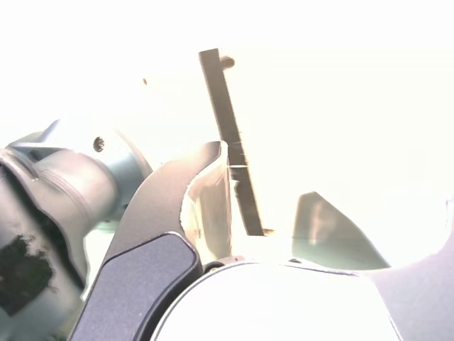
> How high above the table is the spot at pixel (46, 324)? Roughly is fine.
Its height is 114 millimetres.
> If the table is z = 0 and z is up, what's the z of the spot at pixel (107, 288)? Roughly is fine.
It's 142 millimetres up.
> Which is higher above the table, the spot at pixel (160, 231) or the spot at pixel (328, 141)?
The spot at pixel (160, 231) is higher.
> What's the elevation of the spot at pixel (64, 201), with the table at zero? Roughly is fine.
It's 62 millimetres up.
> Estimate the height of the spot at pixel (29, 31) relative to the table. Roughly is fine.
Its height is 0 millimetres.
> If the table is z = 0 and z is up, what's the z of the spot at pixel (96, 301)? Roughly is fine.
Its height is 145 millimetres.
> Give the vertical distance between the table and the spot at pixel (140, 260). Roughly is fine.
Its height is 134 millimetres.
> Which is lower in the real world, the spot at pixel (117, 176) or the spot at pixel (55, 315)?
The spot at pixel (117, 176) is lower.
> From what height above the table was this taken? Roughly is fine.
It's 172 millimetres up.
